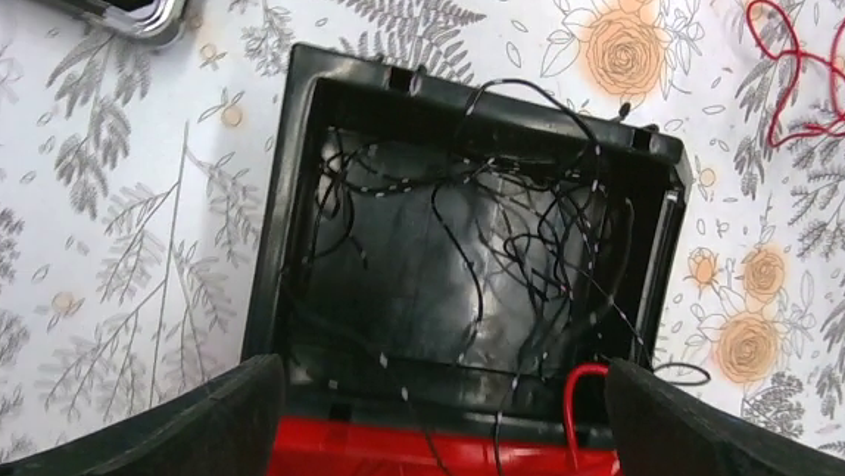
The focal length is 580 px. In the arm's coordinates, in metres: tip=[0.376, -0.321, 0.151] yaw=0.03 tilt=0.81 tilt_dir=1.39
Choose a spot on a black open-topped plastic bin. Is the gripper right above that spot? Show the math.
Black open-topped plastic bin: at (396, 291)
Where the gripper would land: (389, 318)
Error right in the picture ≈ 0.003 m
Error up in the picture ≈ 0.013 m
Picture right, in the arm's axes = (cos(yaw), sin(yaw)) = (cos(0.03), sin(0.03)) = (1.000, 0.030)
Picture up, in the arm's axes = (-sin(yaw), cos(yaw)) = (-0.030, 1.000)
Move = error right · picture right + error up · picture up = 0.003 · (1.000, 0.030) + 0.013 · (-0.030, 1.000) = (0.003, 0.013) m
New position = tip + move = (0.376, -0.321) + (0.003, 0.013) = (0.379, -0.308) m
Distance to move = √(0.003² + 0.013²) = 0.013 m
Lined up (within 0.02 m)? 0.013 < 0.02, so yes
